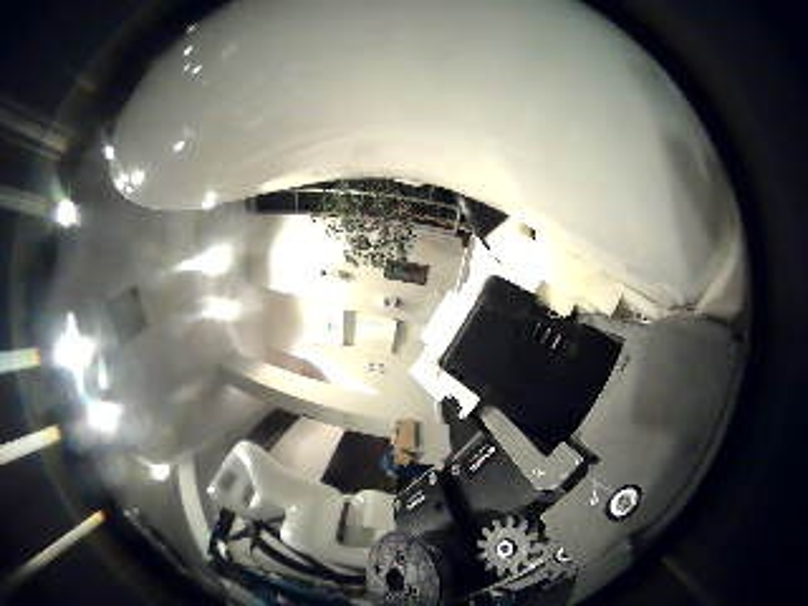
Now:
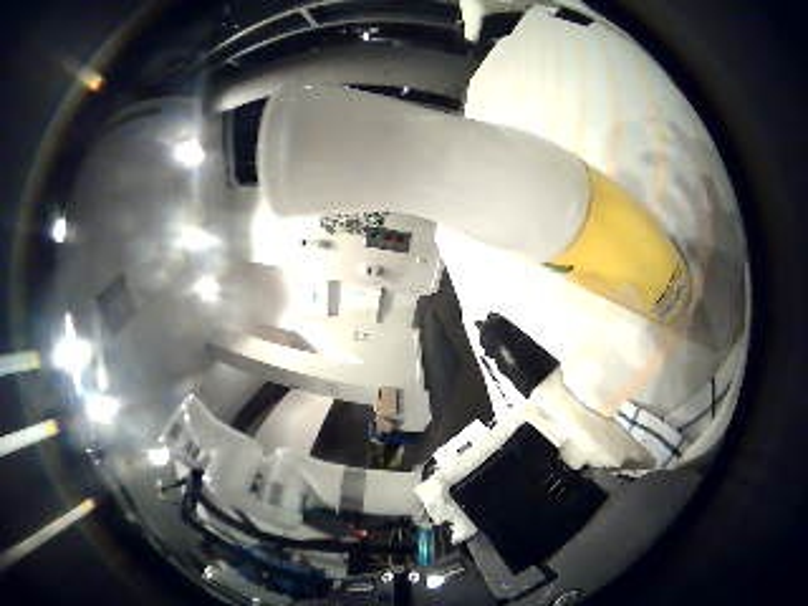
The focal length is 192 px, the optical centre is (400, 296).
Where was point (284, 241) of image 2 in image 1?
[302, 270]
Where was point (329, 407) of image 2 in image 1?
[339, 439]
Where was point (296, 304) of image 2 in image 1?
[311, 332]
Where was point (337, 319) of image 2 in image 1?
[351, 349]
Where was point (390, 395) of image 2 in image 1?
[408, 427]
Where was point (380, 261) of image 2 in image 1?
[398, 292]
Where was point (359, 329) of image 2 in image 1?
[374, 360]
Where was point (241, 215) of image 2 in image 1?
[260, 242]
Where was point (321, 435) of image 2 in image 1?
[332, 467]
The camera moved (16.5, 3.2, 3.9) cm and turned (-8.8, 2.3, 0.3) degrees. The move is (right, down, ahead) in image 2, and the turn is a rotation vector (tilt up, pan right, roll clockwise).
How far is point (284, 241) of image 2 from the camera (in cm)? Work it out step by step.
Same point in image 1: (302, 270)
Lens distortion: too large to triangulate
Estimated depth ~ 288.8 cm
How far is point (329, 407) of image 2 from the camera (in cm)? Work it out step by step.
Same point in image 1: (339, 439)
Lens distortion: too large to triangulate
Estimated depth ~ 372.4 cm
